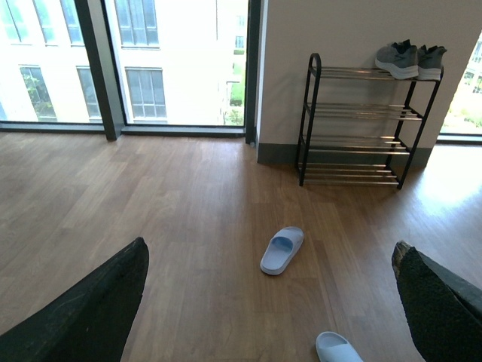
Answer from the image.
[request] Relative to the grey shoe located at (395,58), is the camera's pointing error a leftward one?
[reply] yes
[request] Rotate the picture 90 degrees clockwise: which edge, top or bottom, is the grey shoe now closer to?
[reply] bottom
